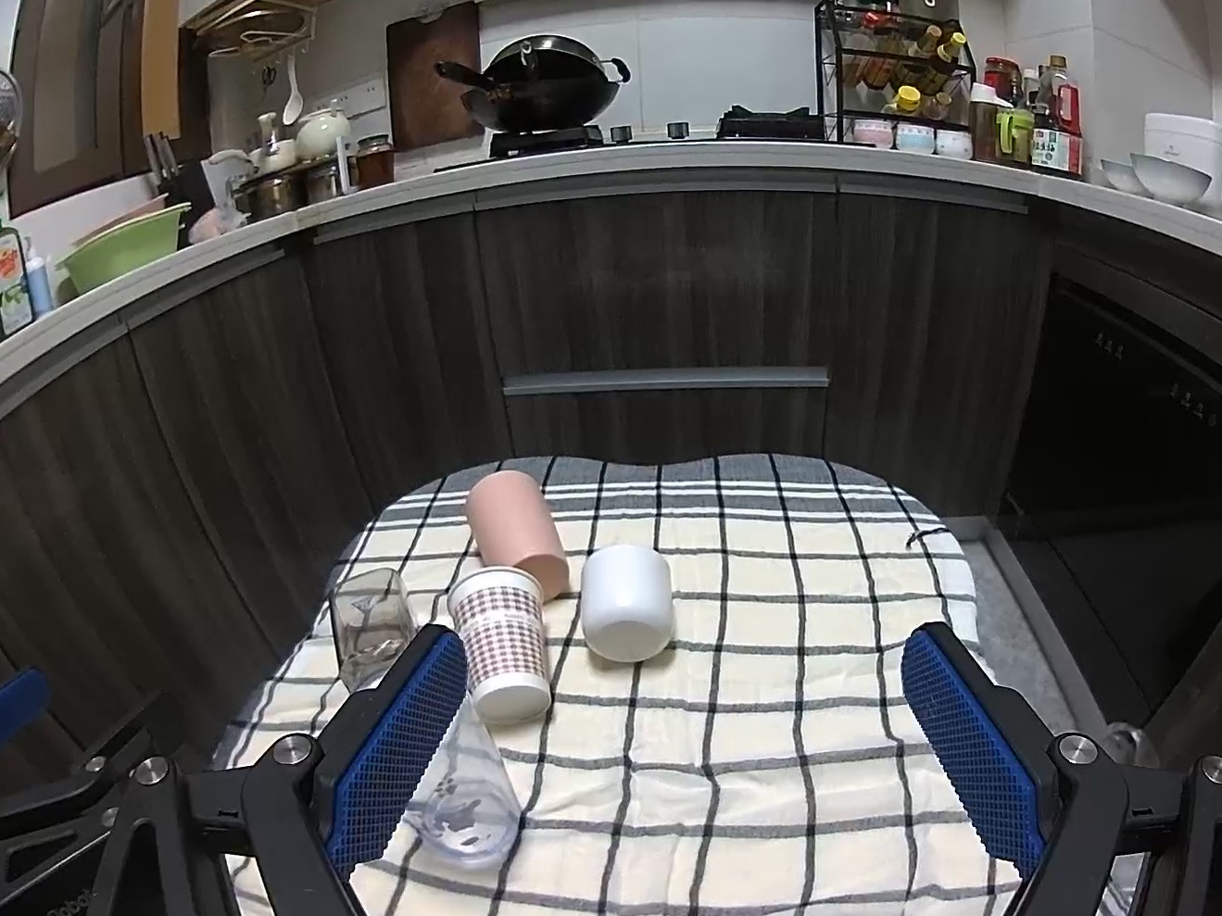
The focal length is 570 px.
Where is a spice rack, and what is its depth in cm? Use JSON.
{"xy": [842, 42], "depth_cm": 96.5}
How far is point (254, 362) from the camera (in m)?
0.762
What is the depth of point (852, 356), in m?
0.967
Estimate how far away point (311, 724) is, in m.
0.330
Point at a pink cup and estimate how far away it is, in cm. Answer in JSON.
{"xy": [508, 514], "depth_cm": 45.6}
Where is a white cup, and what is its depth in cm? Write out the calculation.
Pixel: (626, 581)
Edges: (624, 545), (630, 661)
Size in pixels = sqrt((630 - 624)^2 + (661 - 545)^2) = 116 px
Physical size ≈ 8.4 cm
Distance = focal length * physical size / size in pixels = 570 * 8.4 / 116 = 41.3 cm
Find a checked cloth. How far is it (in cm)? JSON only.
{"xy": [745, 848], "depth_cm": 27.2}
